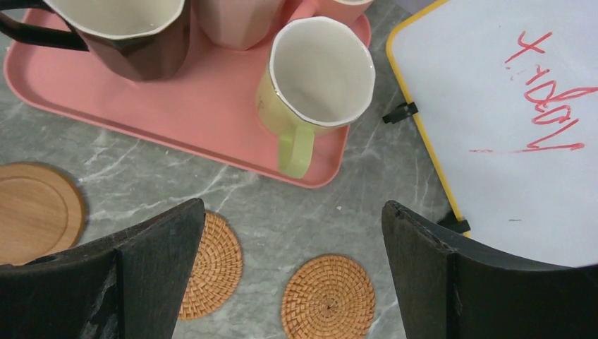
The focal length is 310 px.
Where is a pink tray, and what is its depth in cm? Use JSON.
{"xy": [190, 112], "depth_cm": 29.8}
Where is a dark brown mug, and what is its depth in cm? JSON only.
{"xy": [152, 42], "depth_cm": 19.9}
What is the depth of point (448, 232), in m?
0.097
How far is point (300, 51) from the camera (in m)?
0.256
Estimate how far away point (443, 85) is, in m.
0.325
